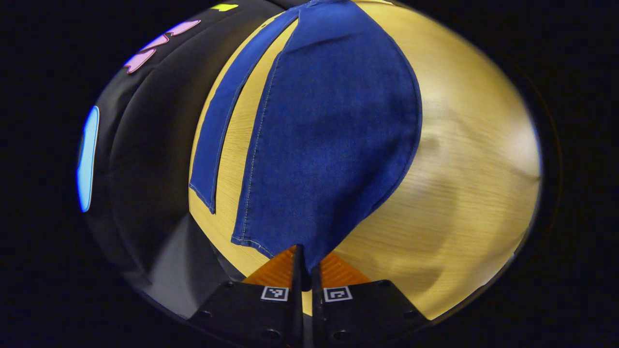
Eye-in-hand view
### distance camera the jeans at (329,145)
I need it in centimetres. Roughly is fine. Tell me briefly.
Its depth is about 13 cm.

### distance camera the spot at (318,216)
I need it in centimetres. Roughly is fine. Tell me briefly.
Its depth is about 14 cm.

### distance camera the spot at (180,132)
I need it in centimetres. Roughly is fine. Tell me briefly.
Its depth is about 35 cm.

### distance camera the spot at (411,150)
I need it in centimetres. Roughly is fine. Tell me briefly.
Its depth is about 9 cm.

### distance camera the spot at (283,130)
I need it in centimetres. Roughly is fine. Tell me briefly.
Its depth is about 17 cm.

